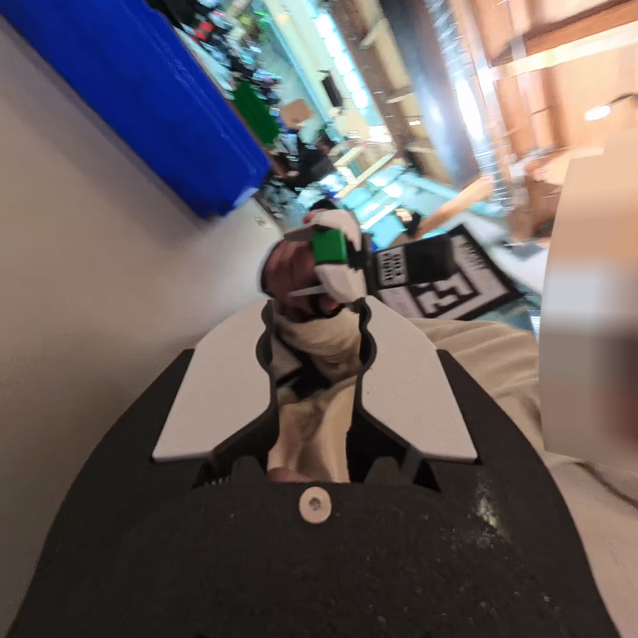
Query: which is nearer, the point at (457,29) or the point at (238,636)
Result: the point at (238,636)
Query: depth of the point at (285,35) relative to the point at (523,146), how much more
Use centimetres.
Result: 80.0 centimeters
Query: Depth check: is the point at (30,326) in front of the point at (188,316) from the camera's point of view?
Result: yes
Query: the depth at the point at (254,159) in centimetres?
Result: 50.1 centimeters
